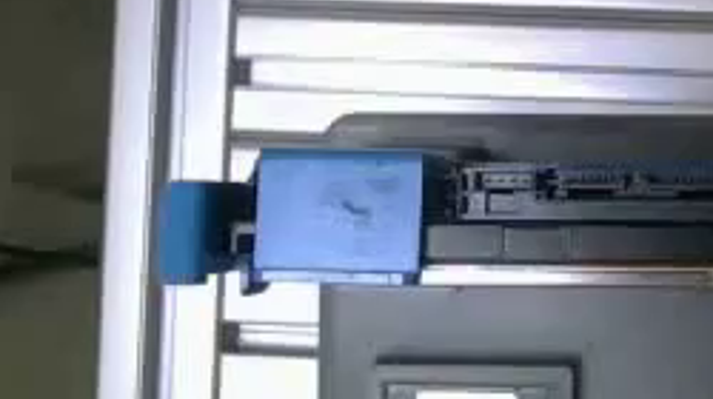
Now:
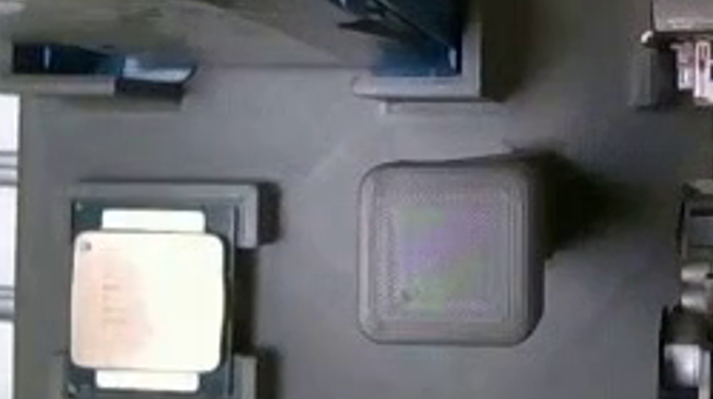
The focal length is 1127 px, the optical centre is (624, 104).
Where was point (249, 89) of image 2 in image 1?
hidden
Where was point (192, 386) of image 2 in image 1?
out of view
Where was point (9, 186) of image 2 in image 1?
[307, 357]
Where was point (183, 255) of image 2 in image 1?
out of view
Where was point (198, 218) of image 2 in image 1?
out of view
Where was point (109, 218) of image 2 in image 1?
out of view
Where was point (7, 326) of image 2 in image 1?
out of view
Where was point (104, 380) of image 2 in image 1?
out of view
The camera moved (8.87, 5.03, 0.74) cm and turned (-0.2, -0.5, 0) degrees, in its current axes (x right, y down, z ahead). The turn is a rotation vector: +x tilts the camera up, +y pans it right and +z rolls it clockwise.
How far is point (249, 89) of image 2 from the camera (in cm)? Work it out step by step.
In image 1: hidden, so can't triangulate
Depth by eye ≈ 32.2 cm
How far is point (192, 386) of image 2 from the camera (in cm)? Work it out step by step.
In image 1: out of view, so can't triangulate
Depth by eye ≈ 30.6 cm
